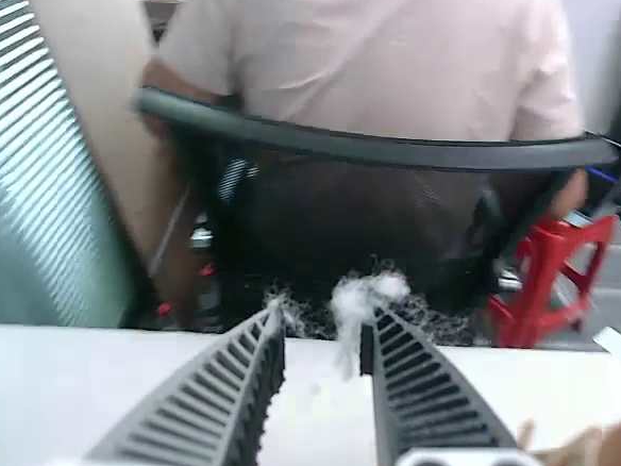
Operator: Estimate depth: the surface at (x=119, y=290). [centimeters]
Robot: 112.8
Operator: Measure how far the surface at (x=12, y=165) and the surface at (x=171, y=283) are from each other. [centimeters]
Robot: 51.8
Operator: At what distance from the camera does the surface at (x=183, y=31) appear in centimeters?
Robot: 55.4
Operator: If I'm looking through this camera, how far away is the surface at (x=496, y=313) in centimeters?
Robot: 136.5
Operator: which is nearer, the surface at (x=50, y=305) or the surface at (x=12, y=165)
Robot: surface at (x=12, y=165)
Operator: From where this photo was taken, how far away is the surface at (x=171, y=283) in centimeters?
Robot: 124.4
